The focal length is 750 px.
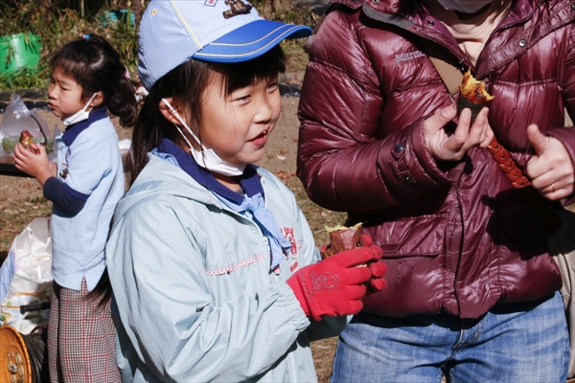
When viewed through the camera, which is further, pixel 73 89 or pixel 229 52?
pixel 73 89

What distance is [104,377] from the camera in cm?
379

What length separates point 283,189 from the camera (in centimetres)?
245

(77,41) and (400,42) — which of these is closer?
(400,42)

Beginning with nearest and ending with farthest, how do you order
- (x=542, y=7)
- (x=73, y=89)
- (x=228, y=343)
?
(x=228, y=343) < (x=542, y=7) < (x=73, y=89)

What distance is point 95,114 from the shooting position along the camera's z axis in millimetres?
3906

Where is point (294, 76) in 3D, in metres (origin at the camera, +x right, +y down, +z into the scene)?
(0.10, -1.61, 10.41)

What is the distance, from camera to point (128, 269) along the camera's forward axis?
1884 mm

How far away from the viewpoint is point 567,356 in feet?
8.30

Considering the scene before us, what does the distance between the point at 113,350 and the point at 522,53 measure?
257cm

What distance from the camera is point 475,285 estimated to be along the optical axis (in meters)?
2.34

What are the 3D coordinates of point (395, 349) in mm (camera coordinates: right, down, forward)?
(358, 526, 2484)

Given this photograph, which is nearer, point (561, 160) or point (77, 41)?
point (561, 160)

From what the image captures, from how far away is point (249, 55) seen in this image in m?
2.06

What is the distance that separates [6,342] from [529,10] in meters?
3.18

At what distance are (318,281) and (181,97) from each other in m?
0.65

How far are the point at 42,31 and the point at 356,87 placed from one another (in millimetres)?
9753

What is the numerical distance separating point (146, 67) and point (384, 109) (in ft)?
2.50

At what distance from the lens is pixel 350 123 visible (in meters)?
2.41

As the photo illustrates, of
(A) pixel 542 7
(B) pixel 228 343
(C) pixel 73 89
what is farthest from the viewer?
(C) pixel 73 89

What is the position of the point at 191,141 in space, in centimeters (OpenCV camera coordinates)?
(-28, -15, 218)

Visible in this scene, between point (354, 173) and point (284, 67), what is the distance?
1.28 feet

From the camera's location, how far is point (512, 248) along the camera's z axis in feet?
7.75
